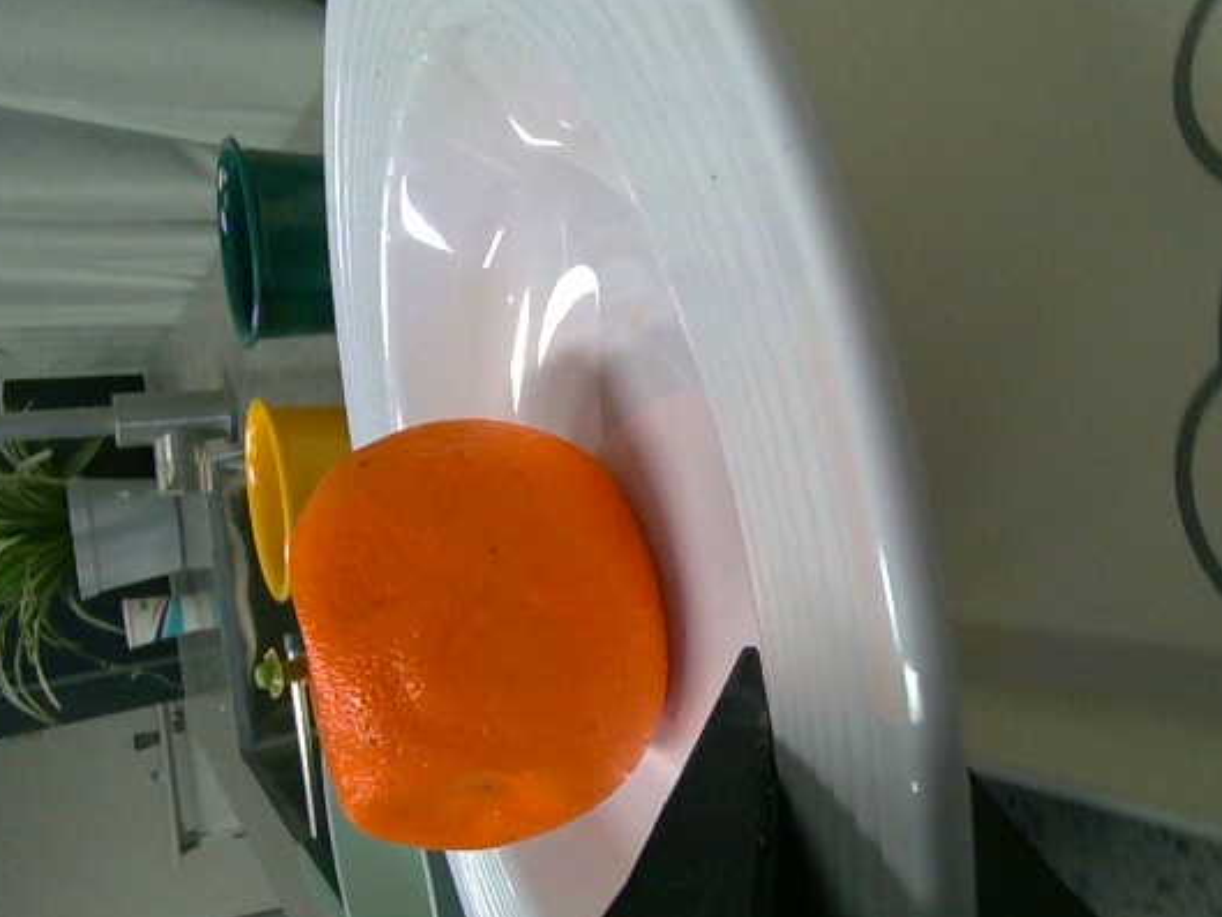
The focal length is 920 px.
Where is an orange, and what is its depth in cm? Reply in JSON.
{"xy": [477, 634], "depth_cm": 13.3}
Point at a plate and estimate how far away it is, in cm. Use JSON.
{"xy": [754, 405], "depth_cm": 6.9}
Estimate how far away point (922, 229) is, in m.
0.150
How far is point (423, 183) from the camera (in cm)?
18.3
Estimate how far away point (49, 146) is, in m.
0.526
